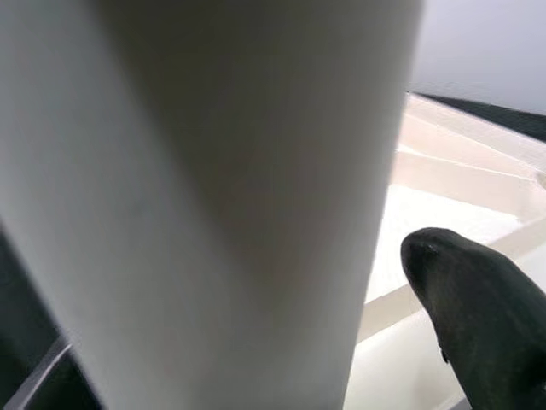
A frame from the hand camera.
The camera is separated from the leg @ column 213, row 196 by 6 cm.
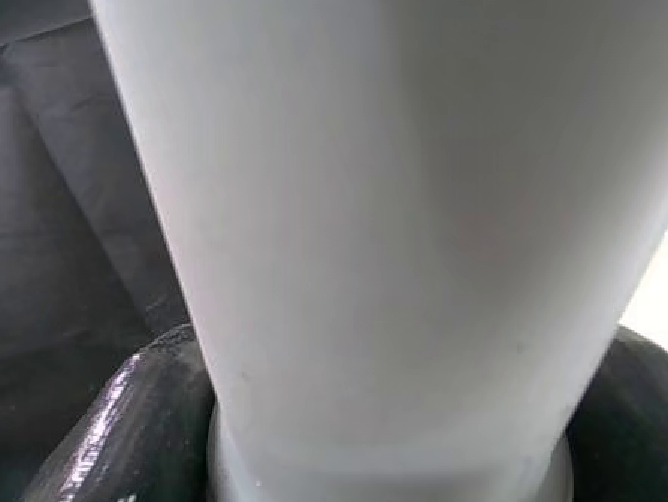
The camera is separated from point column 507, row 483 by 6 cm.
